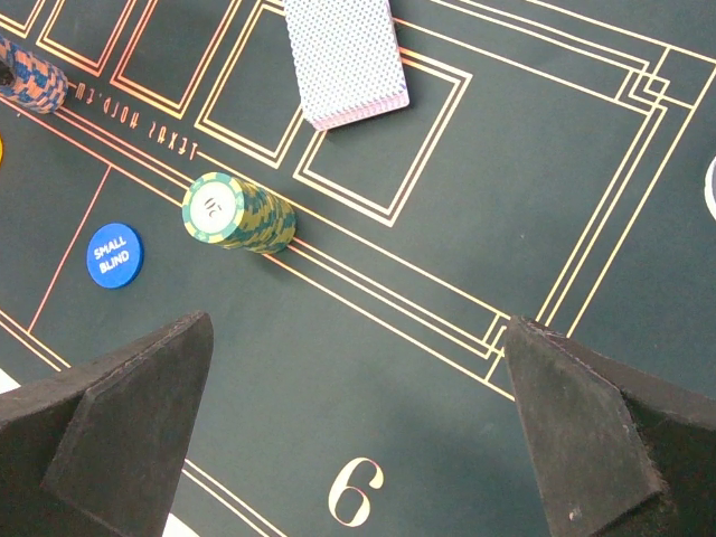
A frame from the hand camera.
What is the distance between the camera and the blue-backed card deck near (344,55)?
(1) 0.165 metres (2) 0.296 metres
2
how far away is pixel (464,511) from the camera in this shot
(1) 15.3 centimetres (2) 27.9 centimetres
2
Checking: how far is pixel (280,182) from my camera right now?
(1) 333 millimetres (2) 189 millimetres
1
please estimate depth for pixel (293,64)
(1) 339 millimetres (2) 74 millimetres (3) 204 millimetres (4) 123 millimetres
1
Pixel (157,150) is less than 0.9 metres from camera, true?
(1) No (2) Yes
2
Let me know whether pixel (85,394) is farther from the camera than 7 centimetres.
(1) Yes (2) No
1
